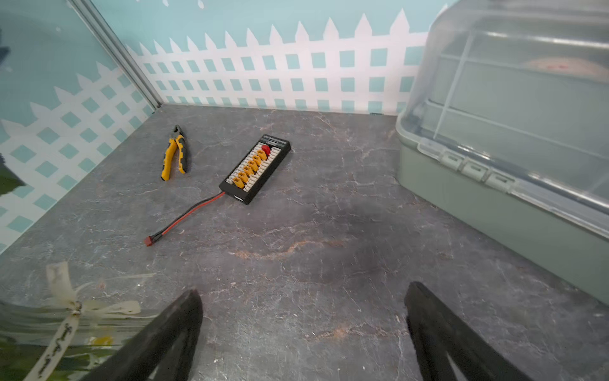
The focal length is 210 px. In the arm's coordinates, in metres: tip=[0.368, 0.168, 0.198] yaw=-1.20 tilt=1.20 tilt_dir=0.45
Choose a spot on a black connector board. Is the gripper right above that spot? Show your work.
Black connector board: pixel (242, 184)
Going straight down, the gripper lands at: (334, 355)
Offset right in the picture ≈ -0.141 m
Offset up in the picture ≈ 0.232 m
Picture right, in the arm's axes = (cos(yaw), sin(yaw)) = (cos(-1.20), sin(-1.20)) = (0.362, -0.932)
Picture up, in the arm's axes = (-sin(yaw), cos(yaw)) = (0.932, 0.362)
Move = offset right × picture right + offset up × picture up = -0.141 × (0.362, -0.932) + 0.232 × (0.932, 0.362) = (0.165, 0.215) m
Goal = tip + move = (0.368, 0.168) + (0.165, 0.215) = (0.533, 0.383) m
Length of the move = √(0.165² + 0.215²) = 0.271 m
Lined up (within 0.02 m)? 0.271 ≥ 0.02, so no
